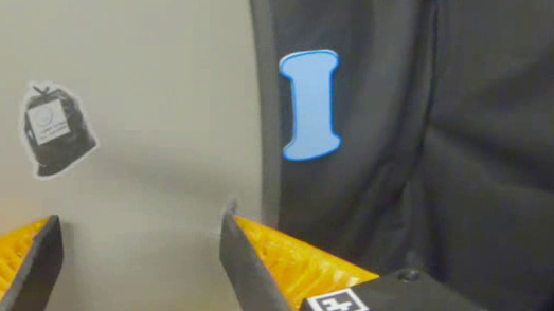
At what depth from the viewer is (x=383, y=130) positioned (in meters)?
0.811

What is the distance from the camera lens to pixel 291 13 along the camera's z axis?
70.5cm

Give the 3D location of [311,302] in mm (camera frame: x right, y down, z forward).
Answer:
(13, 46, 89)

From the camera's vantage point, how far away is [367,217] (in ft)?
3.064

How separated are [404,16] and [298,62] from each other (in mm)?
291

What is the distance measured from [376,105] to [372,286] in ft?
2.435

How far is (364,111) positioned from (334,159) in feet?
0.482

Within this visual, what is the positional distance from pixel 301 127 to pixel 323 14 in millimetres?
296

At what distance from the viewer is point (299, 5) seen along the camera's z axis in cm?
69.6

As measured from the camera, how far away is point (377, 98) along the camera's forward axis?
78.4 centimetres

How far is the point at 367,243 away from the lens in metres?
0.983

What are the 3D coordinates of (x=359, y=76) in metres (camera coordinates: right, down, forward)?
(0.199, -0.193, 0.776)

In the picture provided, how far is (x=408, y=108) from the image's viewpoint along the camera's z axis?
83.2 cm

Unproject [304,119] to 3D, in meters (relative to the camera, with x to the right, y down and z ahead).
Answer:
(0.065, -0.093, 0.807)

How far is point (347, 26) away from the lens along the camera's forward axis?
723 millimetres

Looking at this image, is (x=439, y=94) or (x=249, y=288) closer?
(x=249, y=288)

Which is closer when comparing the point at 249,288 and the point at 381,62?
the point at 249,288

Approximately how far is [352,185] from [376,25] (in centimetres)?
43.4

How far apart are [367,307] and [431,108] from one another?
2.917ft

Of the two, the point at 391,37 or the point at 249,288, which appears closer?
the point at 249,288

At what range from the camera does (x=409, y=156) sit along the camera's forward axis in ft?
2.953
